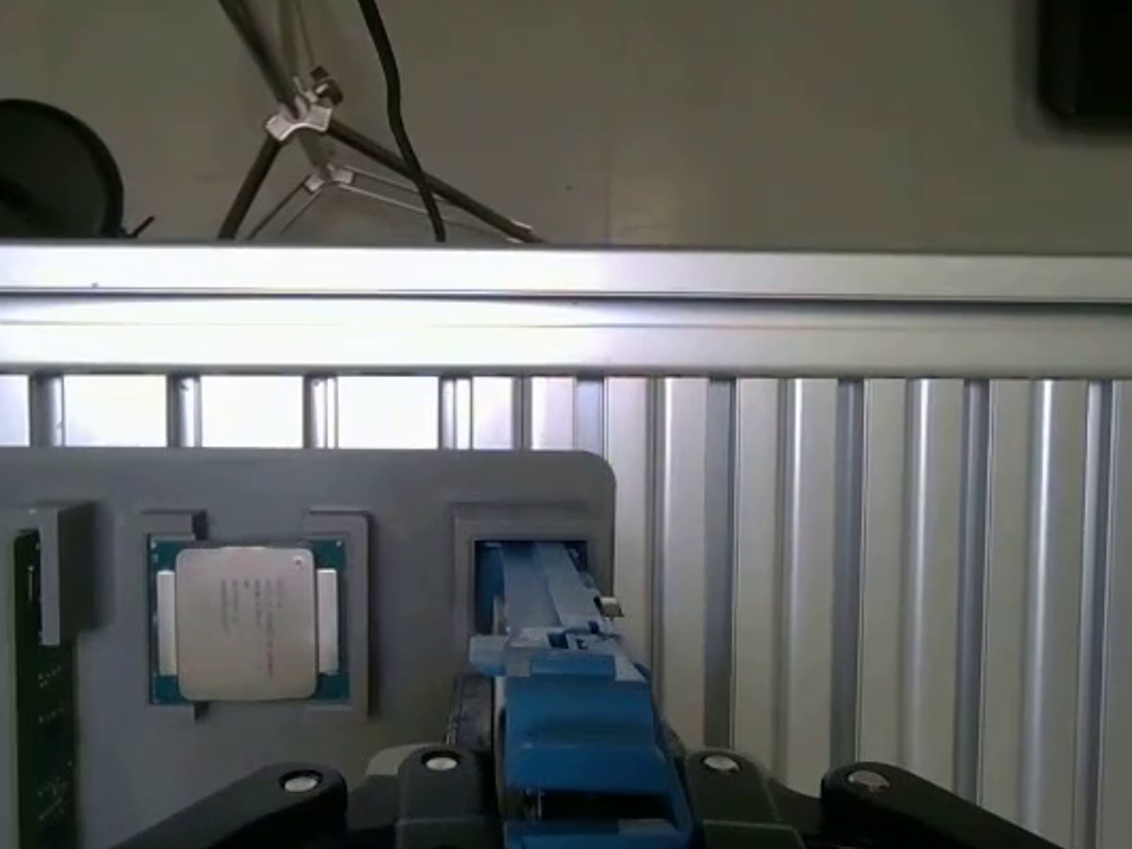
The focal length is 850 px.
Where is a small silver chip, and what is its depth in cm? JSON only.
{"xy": [247, 598], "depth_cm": 22.6}
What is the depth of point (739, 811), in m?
0.097
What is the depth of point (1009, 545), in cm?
26.4
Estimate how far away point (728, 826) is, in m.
0.090
